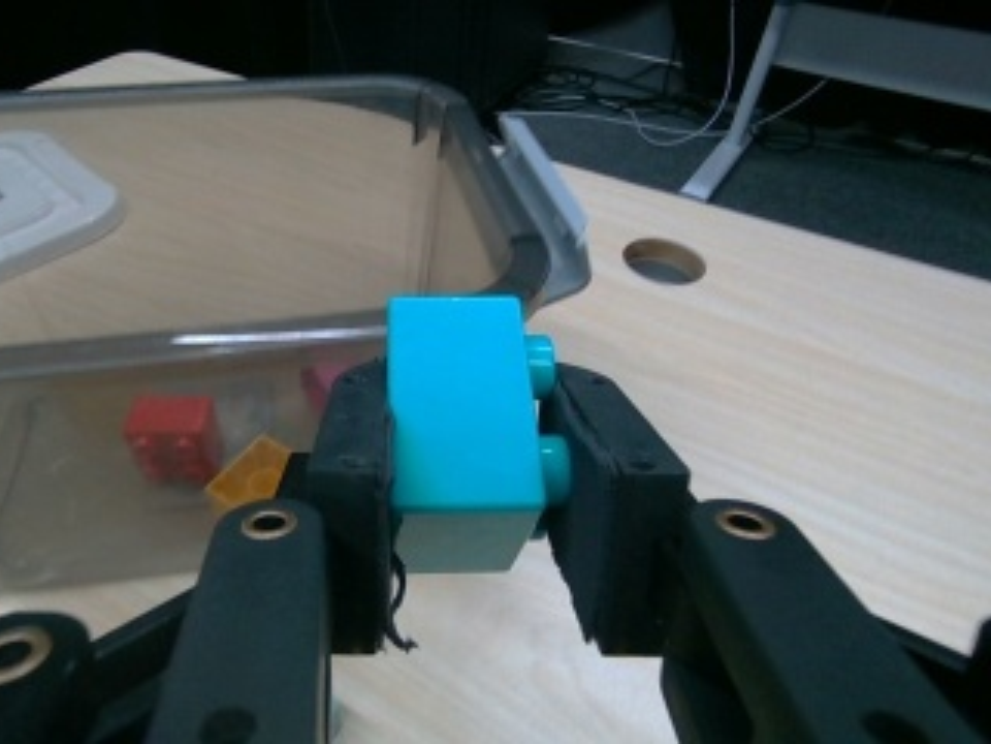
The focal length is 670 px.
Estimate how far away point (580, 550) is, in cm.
8.3
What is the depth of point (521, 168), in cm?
24.5
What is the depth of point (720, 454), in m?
0.304
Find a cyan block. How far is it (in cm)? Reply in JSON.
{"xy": [462, 432], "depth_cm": 9.0}
